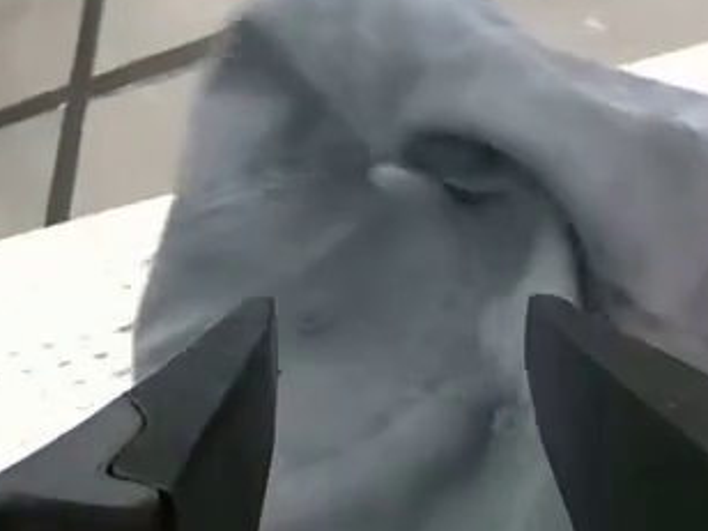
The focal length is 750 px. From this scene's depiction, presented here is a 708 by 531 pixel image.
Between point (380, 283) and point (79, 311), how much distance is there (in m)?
0.161

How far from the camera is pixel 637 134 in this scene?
0.453 feet

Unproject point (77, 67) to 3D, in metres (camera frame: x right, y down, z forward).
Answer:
(-0.674, -0.481, 1.772)

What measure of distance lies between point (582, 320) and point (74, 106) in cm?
180.7

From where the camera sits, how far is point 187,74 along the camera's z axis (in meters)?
1.625

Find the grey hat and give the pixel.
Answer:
(490, 329)

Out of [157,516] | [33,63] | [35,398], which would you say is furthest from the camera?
[33,63]

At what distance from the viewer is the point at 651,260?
0.449 ft

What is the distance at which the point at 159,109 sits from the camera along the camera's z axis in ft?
5.298

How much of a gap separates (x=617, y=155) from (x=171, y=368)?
0.095 m

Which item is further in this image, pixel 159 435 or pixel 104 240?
pixel 104 240

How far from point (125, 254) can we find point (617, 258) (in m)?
0.209

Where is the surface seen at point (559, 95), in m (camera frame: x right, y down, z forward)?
(0.039, -0.032, 0.140)

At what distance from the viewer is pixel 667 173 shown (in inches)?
5.45

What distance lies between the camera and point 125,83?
1.690m

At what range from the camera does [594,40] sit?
133.9 centimetres

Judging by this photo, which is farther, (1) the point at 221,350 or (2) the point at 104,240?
(2) the point at 104,240

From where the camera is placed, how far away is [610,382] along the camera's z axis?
0.266 feet
